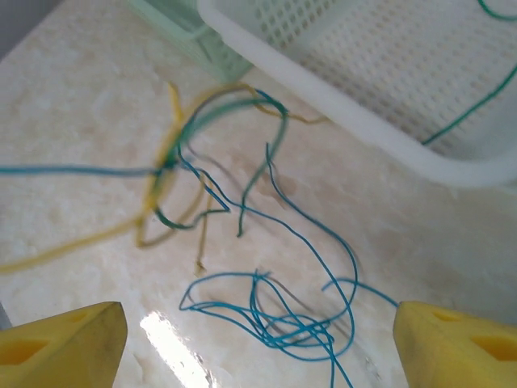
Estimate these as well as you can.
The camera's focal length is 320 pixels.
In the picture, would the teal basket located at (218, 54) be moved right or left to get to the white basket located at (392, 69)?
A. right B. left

A

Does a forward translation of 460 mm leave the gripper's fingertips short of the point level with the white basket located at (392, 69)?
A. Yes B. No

B

